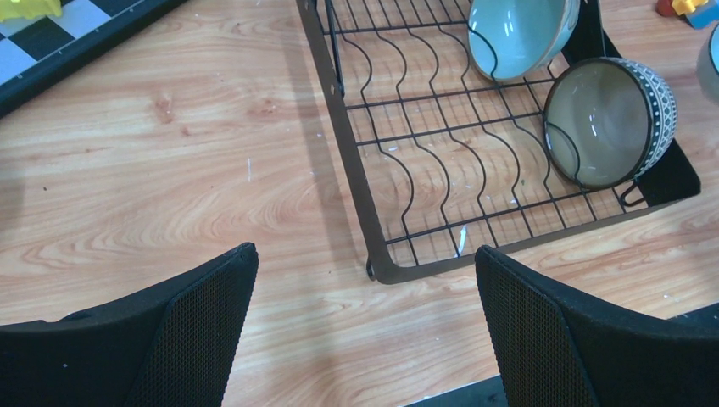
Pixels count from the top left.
State the distance between the gripper fingertips and the rack at [458, 186]. Use inches.
around 8.6 inches
Is the pale teal bowl at [525, 27] sitting left or right of the fingertips?
right
How far past the fingertips, in the pointing direction, is the pale teal bowl at [525, 27], in inches?
around 11.7 inches
